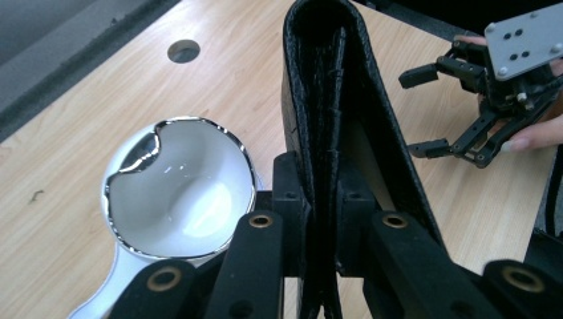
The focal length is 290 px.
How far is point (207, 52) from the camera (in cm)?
43.7
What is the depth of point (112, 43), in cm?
129.2
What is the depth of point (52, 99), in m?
1.156
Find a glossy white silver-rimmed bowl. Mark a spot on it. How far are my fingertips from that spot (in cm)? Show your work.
Where the fingertips would meet: pixel (306, 178), depth ≈ 11.4 cm
Glossy white silver-rimmed bowl: pixel (178, 188), depth ≈ 32.0 cm
Forward = object depth - fingertip depth = 32.0 - 11.4 = 20.6 cm
Right of the fingertips ≈ -12.4 cm
Down from the fingertips ≈ 2.4 cm
Distance = sqrt(forward^2 + right^2 + down^2) = sqrt(20.6^2 + (-12.4)^2 + 2.4^2) = 24.2 cm
